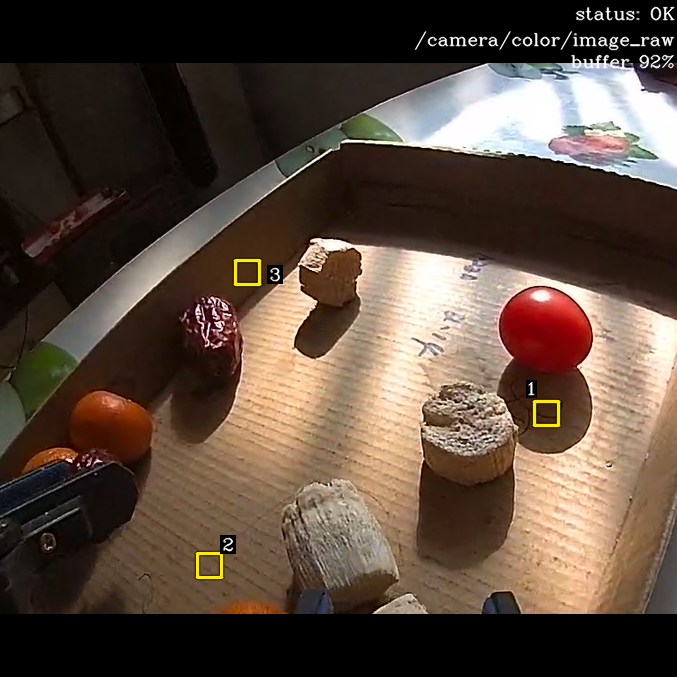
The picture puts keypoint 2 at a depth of 159 mm.
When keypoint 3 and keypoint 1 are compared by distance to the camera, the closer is keypoint 1.
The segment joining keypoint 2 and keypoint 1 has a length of 121 mm.
